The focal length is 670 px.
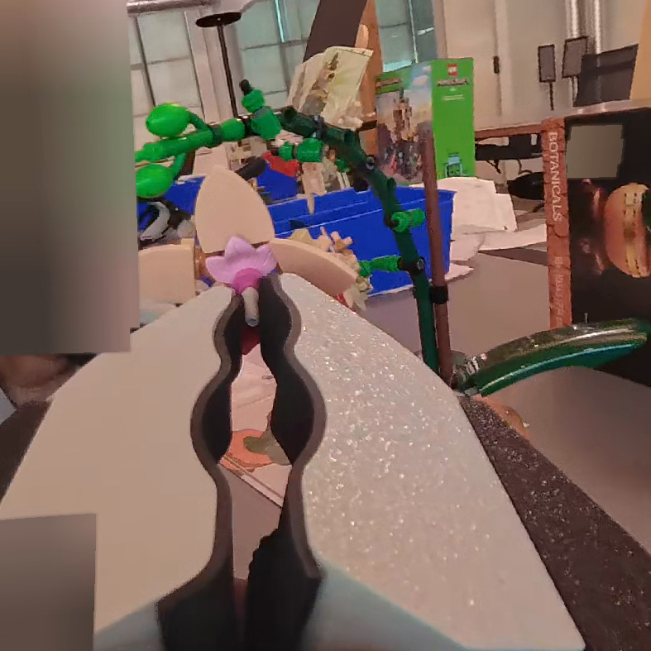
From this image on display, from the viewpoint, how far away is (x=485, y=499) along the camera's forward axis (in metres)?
0.081

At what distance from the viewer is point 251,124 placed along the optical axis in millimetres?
215

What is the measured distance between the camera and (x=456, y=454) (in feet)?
0.287

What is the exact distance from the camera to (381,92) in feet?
4.336
